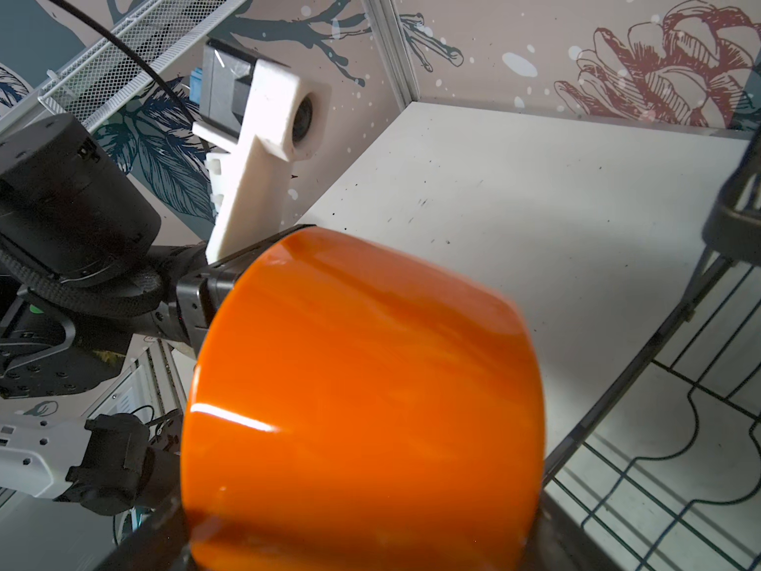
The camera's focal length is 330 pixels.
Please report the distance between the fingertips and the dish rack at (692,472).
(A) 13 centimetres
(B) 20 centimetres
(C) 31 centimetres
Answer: C
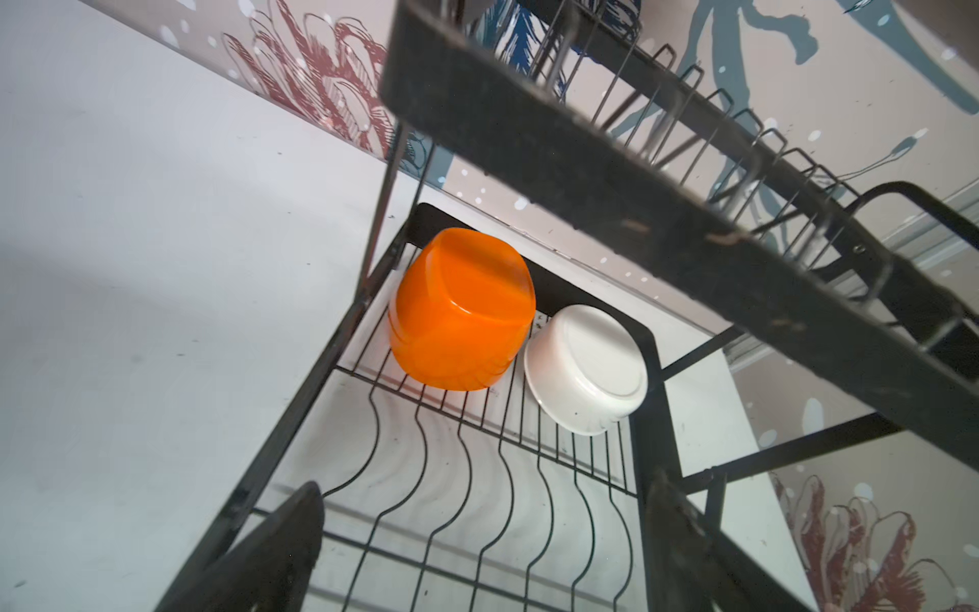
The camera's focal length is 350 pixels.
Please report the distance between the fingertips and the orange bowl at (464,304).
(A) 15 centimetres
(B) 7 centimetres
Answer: A
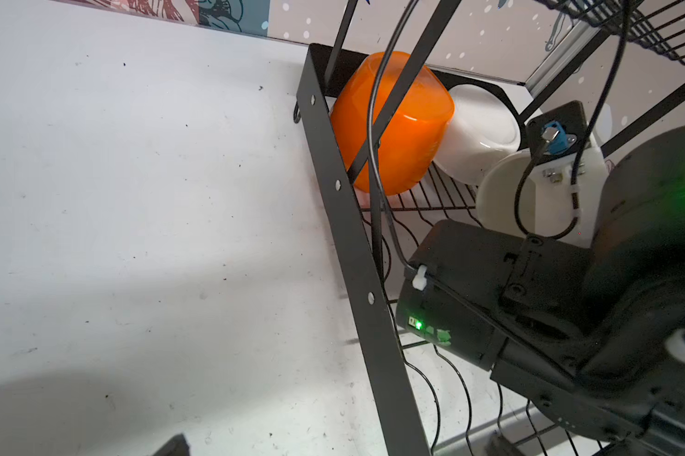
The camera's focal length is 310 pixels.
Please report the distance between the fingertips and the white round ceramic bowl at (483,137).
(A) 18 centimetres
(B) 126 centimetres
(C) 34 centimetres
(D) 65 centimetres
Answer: C
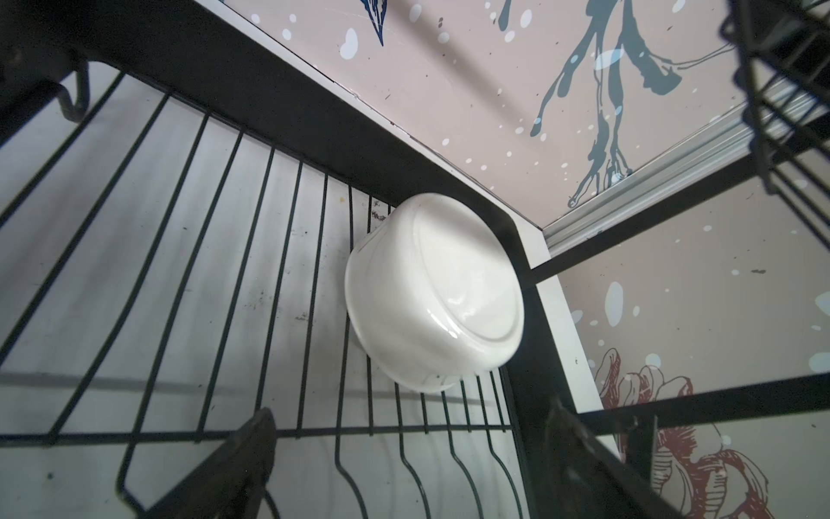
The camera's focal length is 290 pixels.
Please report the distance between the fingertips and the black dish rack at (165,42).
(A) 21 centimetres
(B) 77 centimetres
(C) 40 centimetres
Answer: A
